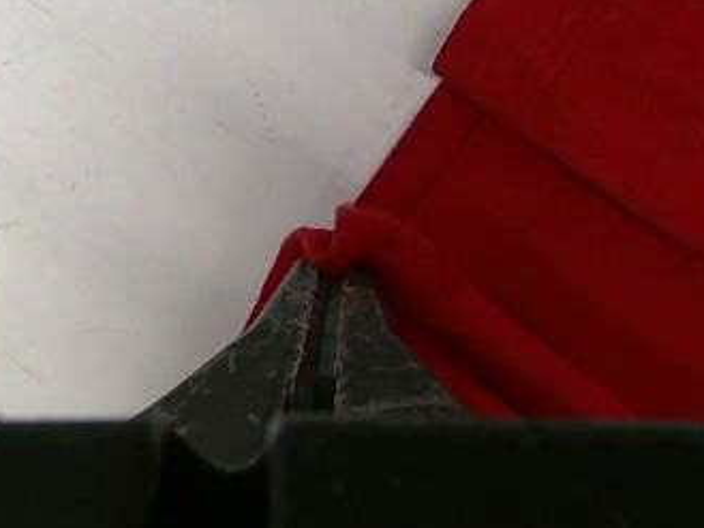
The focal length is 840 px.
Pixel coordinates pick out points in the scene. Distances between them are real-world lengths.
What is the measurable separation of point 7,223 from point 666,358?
16.4 cm

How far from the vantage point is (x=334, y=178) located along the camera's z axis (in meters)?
0.20

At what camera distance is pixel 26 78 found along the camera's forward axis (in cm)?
21.1

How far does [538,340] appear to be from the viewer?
7.57 inches

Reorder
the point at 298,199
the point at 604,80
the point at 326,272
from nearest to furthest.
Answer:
the point at 326,272
the point at 604,80
the point at 298,199

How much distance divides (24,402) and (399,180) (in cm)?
11.3

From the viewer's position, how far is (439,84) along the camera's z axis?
0.19 metres

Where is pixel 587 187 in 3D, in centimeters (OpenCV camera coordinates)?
(5.3, -1.7, 18.7)

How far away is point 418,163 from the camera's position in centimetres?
19.4

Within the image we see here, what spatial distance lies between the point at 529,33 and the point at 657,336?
0.241 ft

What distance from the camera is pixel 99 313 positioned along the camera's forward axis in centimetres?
21.5

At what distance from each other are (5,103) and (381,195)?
0.10 meters

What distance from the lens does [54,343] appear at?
218 mm

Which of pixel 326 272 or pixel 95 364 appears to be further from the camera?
pixel 95 364

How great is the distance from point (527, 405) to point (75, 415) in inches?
4.48

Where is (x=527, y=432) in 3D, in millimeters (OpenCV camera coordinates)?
(7, 7, 35)

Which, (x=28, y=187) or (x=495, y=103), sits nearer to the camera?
(x=495, y=103)

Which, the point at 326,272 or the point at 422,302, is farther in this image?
the point at 422,302

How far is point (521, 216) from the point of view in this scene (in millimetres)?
191

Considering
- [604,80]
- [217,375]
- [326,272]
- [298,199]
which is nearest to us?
[217,375]

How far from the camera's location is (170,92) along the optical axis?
205 mm

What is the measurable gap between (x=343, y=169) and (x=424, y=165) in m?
0.02

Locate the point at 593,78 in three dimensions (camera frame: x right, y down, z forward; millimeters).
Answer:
(53, -41, 179)
